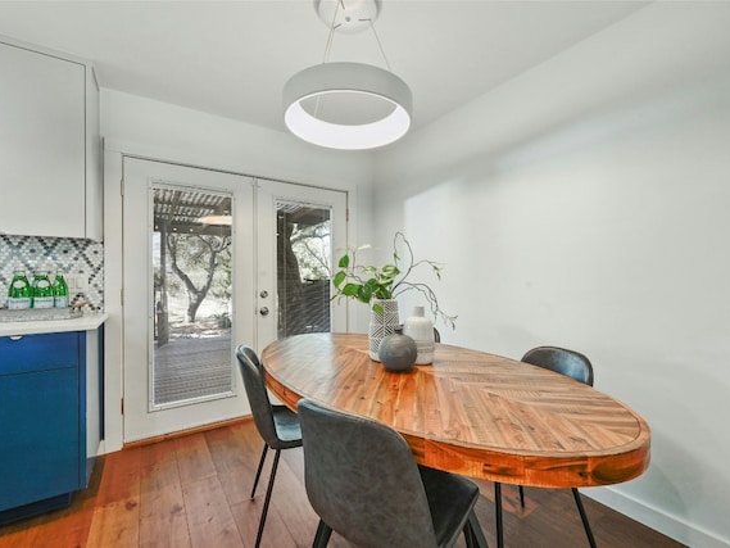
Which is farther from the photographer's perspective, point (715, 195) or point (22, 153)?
point (22, 153)

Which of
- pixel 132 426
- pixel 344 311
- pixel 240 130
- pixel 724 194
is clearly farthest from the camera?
pixel 344 311

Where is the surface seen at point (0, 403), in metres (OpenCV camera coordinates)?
(-1.71, 0.61, 1.65)

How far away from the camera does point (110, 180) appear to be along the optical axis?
95.4 inches

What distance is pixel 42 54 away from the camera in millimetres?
1986

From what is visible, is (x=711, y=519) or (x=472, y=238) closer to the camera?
(x=711, y=519)

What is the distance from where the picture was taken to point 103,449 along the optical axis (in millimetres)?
2356

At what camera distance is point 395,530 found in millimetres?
882

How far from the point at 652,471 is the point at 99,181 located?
360 cm

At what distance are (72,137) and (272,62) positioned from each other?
125cm

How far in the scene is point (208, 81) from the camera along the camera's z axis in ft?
7.77

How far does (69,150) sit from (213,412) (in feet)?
6.67

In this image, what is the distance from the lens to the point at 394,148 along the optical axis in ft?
11.2

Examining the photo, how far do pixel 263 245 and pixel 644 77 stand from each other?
270 centimetres

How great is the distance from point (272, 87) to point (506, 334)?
92.3 inches

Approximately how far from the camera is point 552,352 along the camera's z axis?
5.58 ft

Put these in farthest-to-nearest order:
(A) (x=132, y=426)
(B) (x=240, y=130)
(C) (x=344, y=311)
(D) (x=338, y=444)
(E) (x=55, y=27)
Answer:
1. (C) (x=344, y=311)
2. (B) (x=240, y=130)
3. (A) (x=132, y=426)
4. (E) (x=55, y=27)
5. (D) (x=338, y=444)

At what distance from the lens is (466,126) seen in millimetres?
2693

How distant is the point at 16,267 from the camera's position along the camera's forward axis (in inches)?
84.4

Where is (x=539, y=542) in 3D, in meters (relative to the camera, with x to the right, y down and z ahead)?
(0.79, 1.22, 1.59)

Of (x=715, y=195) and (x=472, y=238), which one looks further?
(x=472, y=238)

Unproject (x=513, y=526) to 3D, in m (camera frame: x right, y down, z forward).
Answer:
(0.72, 1.22, 1.69)

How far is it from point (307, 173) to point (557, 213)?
2.12 m
